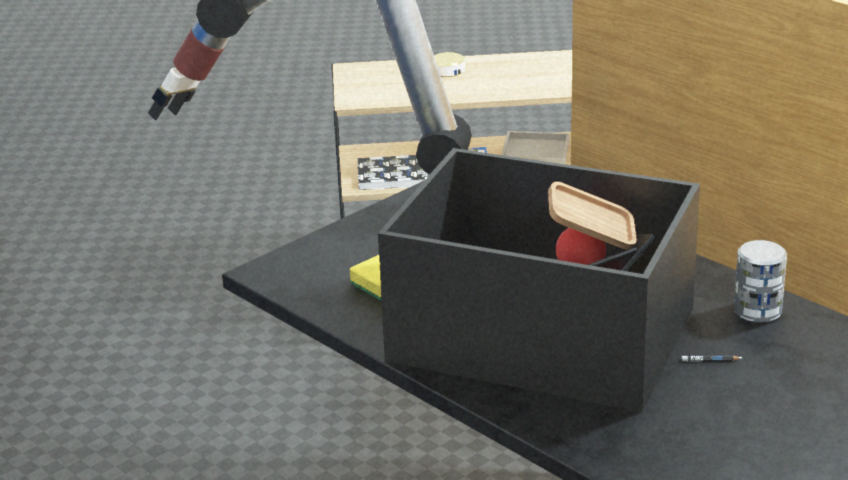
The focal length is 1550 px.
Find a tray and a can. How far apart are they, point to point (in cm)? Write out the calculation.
Tray: pixel (591, 215), depth ≈ 232.7 cm
Can: pixel (760, 281), depth ≈ 236.2 cm
Gap in the image plane ≈ 28.0 cm
Depth gap = 236.2 - 232.7 = 3.5 cm
Total distance = sqrt(gap in the image plane^2 + depth gap^2) = sqrt(28.0^2 + 3.5^2) = 28.2 cm
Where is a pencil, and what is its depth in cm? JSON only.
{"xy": [709, 358], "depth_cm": 231.0}
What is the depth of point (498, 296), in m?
2.208
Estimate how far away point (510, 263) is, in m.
2.174
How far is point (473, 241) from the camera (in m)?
2.537
